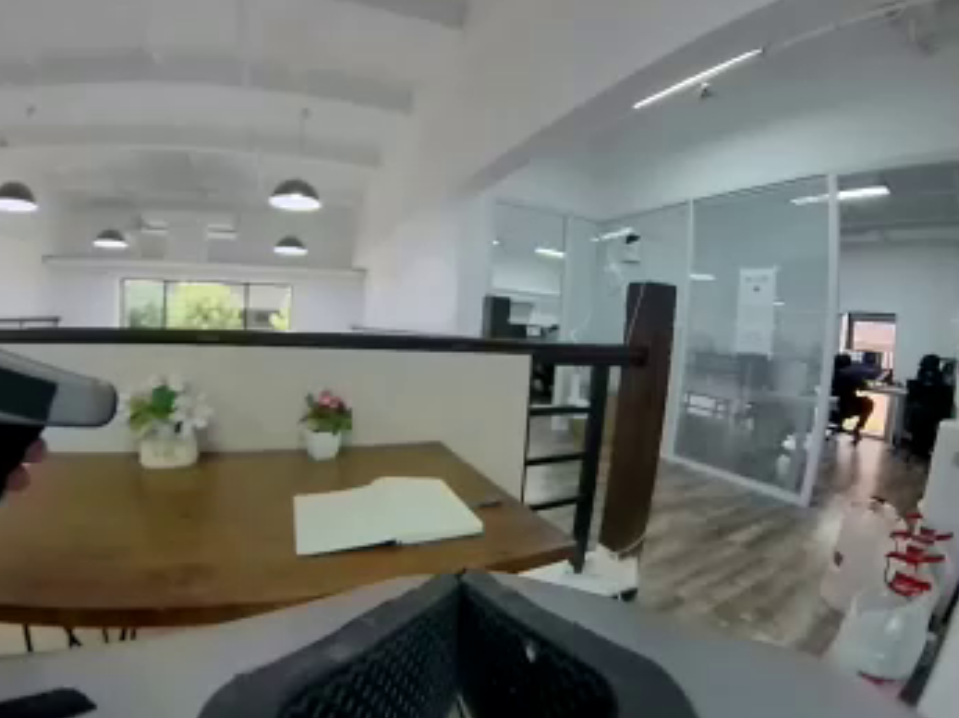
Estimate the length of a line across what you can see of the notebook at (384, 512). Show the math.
True size ≈ 28.1 cm
Edges: (295, 522), (463, 504)
Size in the image = √((463 - 295)² + (522 - 504)²) = 169 px
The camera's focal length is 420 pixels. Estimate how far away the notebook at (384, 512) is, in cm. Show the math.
Distance = focal length × true size / size in the image = 420 × 28.1 / 169 = 69.8 cm
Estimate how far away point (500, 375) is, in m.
1.207
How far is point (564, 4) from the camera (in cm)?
182.5
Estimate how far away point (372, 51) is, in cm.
337.2
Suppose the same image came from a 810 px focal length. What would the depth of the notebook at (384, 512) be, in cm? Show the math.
Distance = focal length × true size / size in the image = 810 × 28.1 / 169 = 134.7 cm
